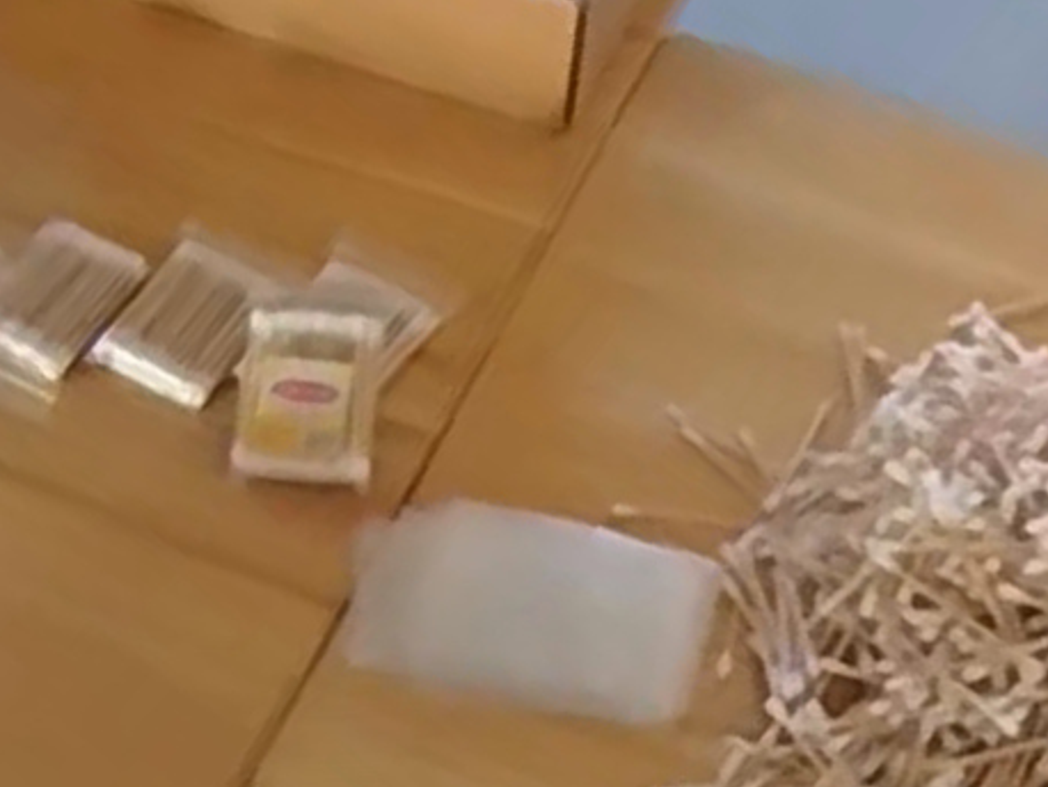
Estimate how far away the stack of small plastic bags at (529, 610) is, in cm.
71.0
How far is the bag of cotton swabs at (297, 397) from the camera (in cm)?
75.6
